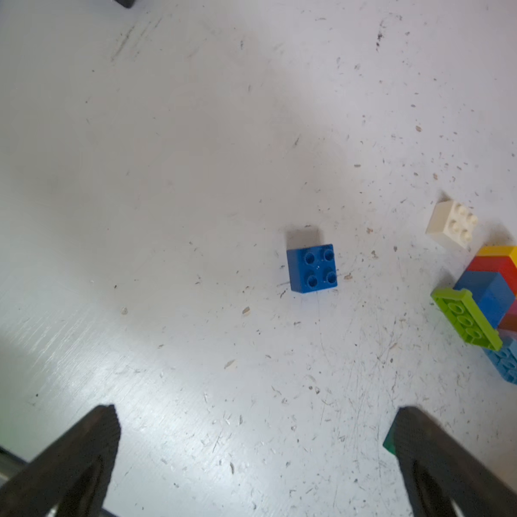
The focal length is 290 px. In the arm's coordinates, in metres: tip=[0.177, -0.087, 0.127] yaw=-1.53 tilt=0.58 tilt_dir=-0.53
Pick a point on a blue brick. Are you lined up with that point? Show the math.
Blue brick: at (312, 268)
Spot straight below the gripper: (200, 334)
Offset right in the picture ≈ 0.079 m
Offset up in the picture ≈ 0.045 m
Picture right, in the arm's axes = (cos(yaw), sin(yaw)) = (cos(-1.53), sin(-1.53)) = (0.041, -0.999)
Picture up, in the arm's axes = (-sin(yaw), cos(yaw)) = (0.999, 0.041)
Move = offset right × picture right + offset up × picture up = 0.079 × (0.041, -0.999) + 0.045 × (0.999, 0.041) = (0.048, -0.077) m
Goal = tip + move = (0.177, -0.087) + (0.048, -0.077) = (0.225, -0.164) m
Distance to move = √(0.048² + (-0.077)²) = 0.091 m
Lined up (within 0.02 m)? 0.091 ≥ 0.02, so no
